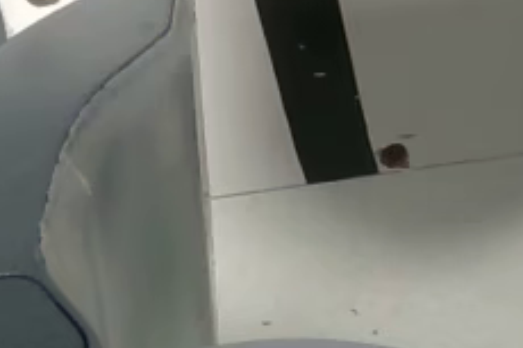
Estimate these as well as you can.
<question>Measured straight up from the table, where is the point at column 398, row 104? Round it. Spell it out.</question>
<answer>zero centimetres</answer>
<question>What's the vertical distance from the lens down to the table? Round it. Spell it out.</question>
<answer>twenty centimetres</answer>
